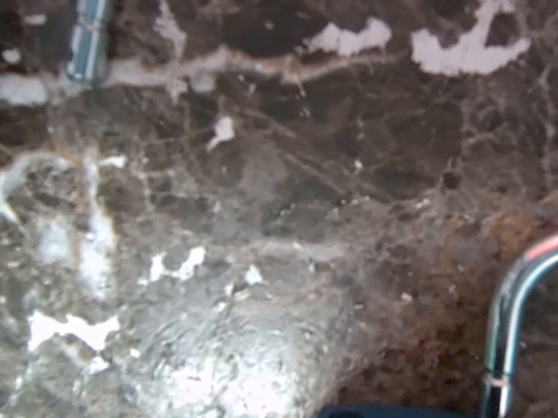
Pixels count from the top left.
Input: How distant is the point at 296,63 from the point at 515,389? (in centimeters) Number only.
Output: 7.2
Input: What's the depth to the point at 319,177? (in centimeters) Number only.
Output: 9.6
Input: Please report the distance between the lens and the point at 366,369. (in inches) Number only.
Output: 3.8
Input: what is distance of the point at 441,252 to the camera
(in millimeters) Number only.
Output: 90
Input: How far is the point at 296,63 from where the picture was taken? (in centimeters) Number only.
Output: 9.6
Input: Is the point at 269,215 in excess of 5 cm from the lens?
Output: yes
